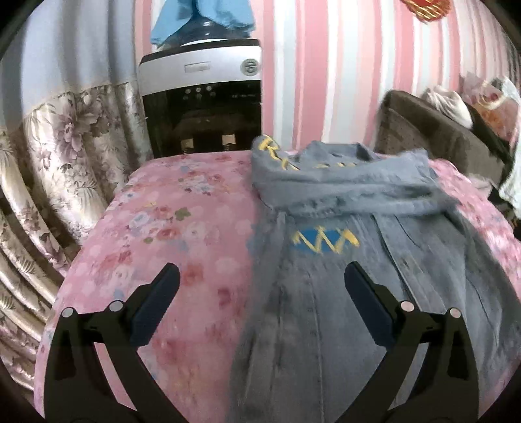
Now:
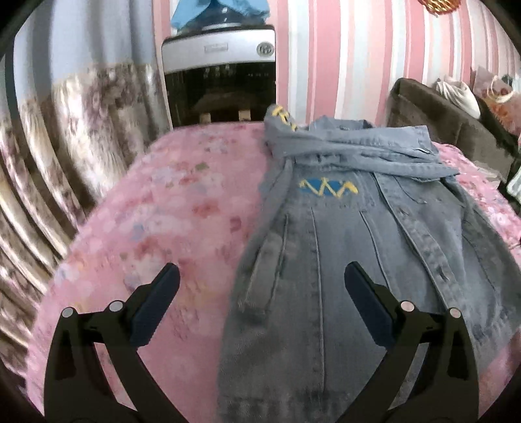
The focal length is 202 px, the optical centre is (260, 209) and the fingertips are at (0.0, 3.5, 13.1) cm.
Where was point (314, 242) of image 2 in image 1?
[313, 320]
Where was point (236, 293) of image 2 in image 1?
[234, 387]
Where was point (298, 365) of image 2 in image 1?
out of view
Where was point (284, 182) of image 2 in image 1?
[277, 244]
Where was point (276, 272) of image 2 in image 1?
[274, 364]
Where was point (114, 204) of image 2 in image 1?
[91, 258]
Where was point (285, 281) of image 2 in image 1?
[283, 370]
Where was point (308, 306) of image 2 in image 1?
[309, 393]
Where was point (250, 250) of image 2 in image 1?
[244, 337]
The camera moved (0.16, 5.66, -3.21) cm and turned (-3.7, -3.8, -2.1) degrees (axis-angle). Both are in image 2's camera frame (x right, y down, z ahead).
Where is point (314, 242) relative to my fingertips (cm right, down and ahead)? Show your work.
Match in image 1: (313, 320)
Lens distortion: too large to triangulate
Estimated depth ≈ 18.5 cm
Right of the camera ≈ 5.1 cm
Down from the camera ≈ 3.1 cm
From the fingertips = (right, down, depth) - fingertips = (5.1, 3.1, 18.5) - (0.0, 3.5, 13.1) = (5.1, -0.4, 5.4) cm
If I closed now, would that point be between the fingertips? no
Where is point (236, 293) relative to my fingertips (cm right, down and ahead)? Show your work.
Match in image 1: (234, 387)
Lens distortion: too large to triangulate
Estimated depth ≈ 13.7 cm
Right of the camera ≈ -1.7 cm
Down from the camera ≈ 6.1 cm
From the fingertips = (right, down, depth) - fingertips = (-1.7, 6.1, 13.7) - (0.0, 3.5, 13.1) = (-1.7, 2.6, 0.6) cm
If I closed now, would that point be between the fingertips? no
